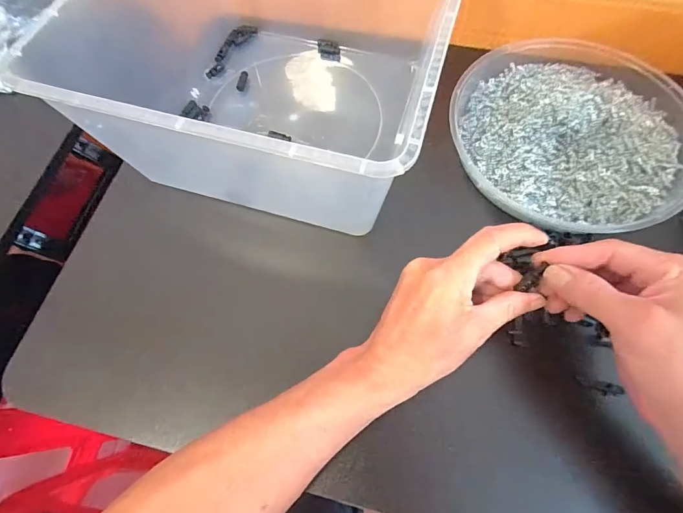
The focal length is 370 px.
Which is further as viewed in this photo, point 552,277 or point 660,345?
point 552,277

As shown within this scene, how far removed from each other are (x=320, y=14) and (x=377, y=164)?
0.400 metres

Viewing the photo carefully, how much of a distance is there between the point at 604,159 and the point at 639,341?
0.201 metres

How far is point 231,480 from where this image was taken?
0.233m

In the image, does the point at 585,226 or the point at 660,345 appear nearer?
the point at 660,345

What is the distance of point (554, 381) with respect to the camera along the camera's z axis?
0.318 m

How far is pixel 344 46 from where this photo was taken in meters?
0.457

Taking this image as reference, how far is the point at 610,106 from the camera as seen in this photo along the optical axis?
34.6cm

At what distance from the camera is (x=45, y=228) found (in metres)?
0.427

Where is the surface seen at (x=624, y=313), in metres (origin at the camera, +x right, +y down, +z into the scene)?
(0.170, 0.034, 0.222)

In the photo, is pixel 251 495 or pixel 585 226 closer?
pixel 251 495

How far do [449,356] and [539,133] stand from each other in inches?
9.76

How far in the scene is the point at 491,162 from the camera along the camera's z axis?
0.367 metres

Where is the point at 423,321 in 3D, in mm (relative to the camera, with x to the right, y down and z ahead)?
(53, 42, 242)

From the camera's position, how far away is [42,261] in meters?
0.444

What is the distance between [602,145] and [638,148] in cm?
3.1

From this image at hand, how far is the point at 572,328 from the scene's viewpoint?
308mm

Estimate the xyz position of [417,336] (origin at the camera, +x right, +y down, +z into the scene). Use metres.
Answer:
(0.050, 0.053, 0.245)

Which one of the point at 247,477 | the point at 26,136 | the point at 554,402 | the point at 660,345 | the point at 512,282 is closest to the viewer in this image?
the point at 660,345

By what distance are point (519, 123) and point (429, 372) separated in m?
0.271

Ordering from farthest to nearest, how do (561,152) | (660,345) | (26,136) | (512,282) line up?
(26,136) → (561,152) → (512,282) → (660,345)

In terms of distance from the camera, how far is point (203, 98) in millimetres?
428

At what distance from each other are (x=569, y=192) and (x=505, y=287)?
142 mm
